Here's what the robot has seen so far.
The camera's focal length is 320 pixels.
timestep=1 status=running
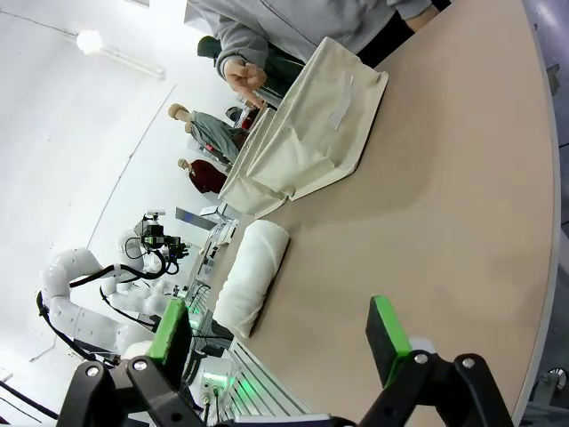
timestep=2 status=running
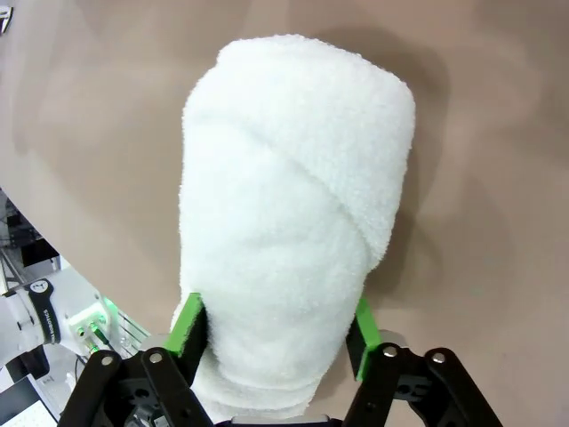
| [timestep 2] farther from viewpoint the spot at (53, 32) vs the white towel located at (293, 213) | The spot at (53, 32). |
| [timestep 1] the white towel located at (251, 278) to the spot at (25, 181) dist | 512.0 centimeters. |
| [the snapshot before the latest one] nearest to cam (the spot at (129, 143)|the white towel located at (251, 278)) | The white towel located at (251, 278). |
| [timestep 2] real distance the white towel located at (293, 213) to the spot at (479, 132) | 9.2 centimeters. |
